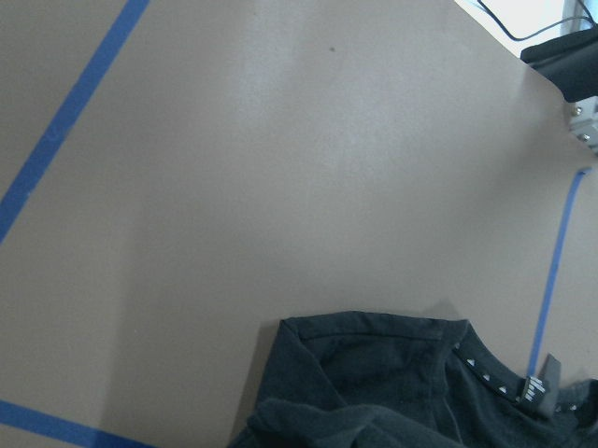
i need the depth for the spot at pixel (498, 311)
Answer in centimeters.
36.3

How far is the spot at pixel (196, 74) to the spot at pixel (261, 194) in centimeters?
8.4

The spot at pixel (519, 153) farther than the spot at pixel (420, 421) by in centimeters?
8.2

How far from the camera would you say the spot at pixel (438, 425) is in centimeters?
31.8

